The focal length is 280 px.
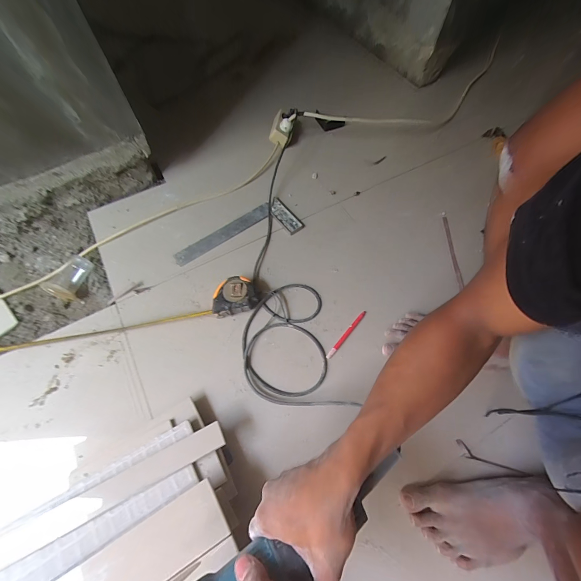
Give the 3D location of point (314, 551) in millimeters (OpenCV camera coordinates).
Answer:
(22, 240, 256)

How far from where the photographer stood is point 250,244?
2.234 ft

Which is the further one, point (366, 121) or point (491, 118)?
point (491, 118)

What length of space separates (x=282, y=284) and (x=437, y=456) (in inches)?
17.63

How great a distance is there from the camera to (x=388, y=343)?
0.57m

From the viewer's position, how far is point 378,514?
1.506 feet

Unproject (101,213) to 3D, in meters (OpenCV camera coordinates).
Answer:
(-0.484, -0.198, 0.715)

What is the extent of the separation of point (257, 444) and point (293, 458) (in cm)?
6.8

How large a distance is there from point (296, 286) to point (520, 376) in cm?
42.2

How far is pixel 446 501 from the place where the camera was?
0.44 meters

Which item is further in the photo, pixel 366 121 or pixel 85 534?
pixel 366 121

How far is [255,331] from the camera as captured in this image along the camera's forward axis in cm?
59.2

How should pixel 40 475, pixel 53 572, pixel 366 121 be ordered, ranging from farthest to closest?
pixel 366 121 → pixel 40 475 → pixel 53 572

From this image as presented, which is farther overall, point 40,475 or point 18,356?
point 18,356

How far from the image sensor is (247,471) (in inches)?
18.90

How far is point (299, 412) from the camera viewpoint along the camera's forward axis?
0.52 metres

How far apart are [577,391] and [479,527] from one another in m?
0.26

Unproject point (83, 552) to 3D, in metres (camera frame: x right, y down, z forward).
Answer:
(-0.293, 0.371, 0.394)

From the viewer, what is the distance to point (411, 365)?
12.55 inches

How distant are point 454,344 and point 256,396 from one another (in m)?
0.36

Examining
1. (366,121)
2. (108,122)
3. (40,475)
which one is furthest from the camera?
(366,121)

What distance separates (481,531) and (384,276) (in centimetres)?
46.3

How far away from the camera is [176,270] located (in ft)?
2.16
